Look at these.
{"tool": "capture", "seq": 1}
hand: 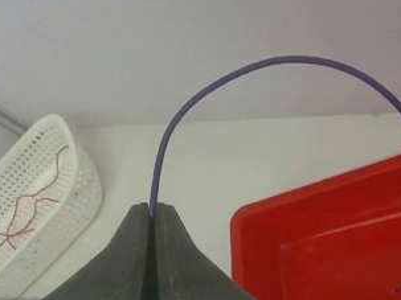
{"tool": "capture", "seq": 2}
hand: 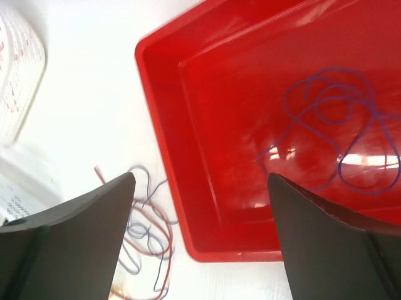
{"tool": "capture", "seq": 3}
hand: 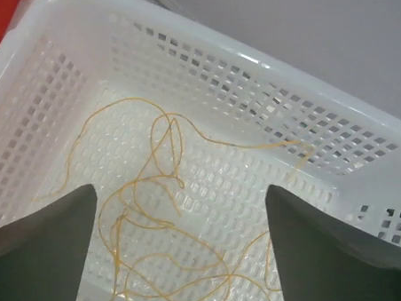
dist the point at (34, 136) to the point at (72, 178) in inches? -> 2.2 in
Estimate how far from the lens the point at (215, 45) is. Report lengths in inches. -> 10.2 in
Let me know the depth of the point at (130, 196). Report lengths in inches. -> 12.9 in
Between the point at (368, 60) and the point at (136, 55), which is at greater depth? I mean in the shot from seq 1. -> The point at (136, 55)
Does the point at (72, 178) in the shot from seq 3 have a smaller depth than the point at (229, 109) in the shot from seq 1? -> Yes
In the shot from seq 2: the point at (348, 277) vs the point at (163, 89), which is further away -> The point at (163, 89)
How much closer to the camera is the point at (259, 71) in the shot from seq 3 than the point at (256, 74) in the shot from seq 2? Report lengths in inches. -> 2.7 in
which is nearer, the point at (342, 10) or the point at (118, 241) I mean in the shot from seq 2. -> The point at (118, 241)
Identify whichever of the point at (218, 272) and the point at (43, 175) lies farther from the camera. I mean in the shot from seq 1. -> The point at (43, 175)
